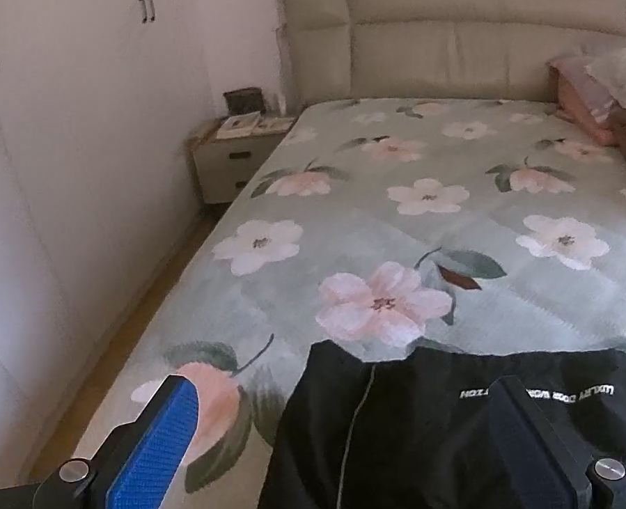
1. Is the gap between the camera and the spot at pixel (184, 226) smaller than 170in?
yes
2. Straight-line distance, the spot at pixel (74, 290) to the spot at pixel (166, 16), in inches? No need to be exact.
50in
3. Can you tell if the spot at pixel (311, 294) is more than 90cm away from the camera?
no
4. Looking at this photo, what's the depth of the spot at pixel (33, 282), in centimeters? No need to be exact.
111cm
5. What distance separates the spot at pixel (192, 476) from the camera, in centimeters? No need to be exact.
46cm
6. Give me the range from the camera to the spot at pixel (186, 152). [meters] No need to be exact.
1.96m
